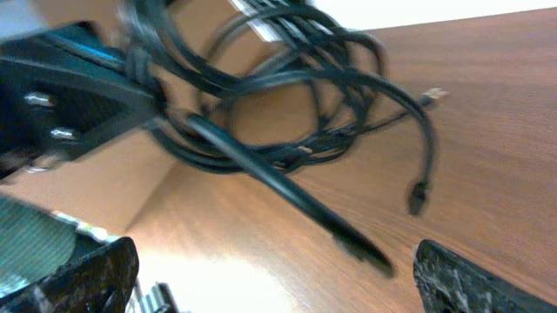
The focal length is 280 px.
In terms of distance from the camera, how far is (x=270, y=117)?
722 millimetres

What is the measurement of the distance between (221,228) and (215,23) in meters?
0.662

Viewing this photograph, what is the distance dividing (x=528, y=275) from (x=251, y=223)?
0.405 meters

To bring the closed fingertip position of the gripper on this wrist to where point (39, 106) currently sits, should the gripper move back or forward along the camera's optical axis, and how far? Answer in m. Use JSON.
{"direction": "forward", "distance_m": 0.049}

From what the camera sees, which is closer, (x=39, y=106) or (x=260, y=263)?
(x=39, y=106)

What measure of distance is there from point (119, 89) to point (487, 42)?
53.5cm

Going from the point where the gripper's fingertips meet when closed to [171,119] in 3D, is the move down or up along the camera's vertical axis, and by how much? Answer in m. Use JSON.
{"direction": "up", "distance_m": 0.053}

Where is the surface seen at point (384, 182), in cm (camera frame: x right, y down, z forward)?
(16.2, 4.0, 42.3)

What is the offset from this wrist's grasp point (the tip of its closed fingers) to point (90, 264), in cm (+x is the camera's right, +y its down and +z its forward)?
(-4.9, -0.6, -2.1)

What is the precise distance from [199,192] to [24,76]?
62.2 centimetres

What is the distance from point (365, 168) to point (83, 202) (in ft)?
2.603

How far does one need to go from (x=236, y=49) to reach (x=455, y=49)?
2.255ft

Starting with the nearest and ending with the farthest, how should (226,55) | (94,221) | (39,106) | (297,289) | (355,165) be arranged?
1. (39,106)
2. (297,289)
3. (355,165)
4. (94,221)
5. (226,55)

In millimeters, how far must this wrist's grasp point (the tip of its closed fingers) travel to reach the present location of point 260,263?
417

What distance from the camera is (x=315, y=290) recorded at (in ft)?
1.300

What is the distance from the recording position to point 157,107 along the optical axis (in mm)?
137

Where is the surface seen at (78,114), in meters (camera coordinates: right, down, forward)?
(-0.104, -0.022, 0.148)

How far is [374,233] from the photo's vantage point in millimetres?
388

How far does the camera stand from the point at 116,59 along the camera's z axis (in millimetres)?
141

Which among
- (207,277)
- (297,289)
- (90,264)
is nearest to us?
(90,264)

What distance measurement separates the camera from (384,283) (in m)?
0.346

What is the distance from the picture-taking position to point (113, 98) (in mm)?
136

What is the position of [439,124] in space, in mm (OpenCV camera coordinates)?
(243, -45, 417)

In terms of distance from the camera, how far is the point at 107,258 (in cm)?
7.9

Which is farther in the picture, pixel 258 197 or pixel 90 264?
pixel 258 197

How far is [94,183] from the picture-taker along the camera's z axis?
81.5 centimetres

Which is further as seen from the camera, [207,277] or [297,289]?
[207,277]
